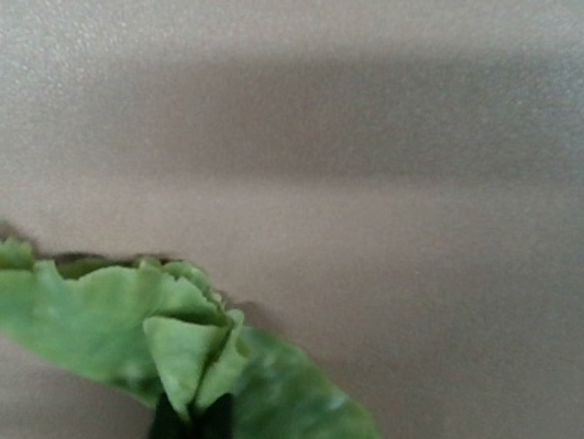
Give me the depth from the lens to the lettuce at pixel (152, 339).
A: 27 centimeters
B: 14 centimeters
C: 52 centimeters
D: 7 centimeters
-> B
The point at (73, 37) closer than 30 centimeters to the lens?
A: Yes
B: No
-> A
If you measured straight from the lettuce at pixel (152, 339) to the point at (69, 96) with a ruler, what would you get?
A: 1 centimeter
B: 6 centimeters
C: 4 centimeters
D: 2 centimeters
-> B
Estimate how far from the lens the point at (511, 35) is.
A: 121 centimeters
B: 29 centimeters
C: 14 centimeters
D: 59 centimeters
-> C
